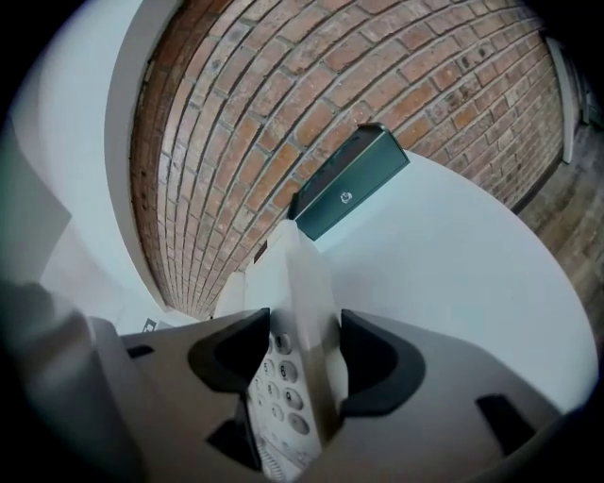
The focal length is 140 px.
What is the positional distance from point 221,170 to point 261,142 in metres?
0.150

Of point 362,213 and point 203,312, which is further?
point 203,312

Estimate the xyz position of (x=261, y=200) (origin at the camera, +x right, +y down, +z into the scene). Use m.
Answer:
(-0.128, -0.126, 0.421)

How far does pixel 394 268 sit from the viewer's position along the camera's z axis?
0.472ft

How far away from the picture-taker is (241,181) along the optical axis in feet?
1.251

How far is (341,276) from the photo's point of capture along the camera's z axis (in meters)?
0.204

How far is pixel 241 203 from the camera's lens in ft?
1.414

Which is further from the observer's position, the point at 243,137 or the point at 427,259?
the point at 243,137

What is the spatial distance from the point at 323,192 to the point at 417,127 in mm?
314

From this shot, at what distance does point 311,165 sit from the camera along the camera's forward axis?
0.342m

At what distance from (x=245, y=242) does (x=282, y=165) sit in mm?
341

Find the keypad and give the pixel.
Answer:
[281, 391]

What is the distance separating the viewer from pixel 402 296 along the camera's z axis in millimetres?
122

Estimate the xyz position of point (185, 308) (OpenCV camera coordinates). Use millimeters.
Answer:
(-1608, 908, 1515)

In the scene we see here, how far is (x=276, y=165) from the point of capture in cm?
34.7

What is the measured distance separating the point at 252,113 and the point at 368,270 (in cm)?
40.6

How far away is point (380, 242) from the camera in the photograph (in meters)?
0.175

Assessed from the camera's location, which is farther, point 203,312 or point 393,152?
point 203,312

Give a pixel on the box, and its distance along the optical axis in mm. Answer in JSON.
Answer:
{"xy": [348, 183], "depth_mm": 225}
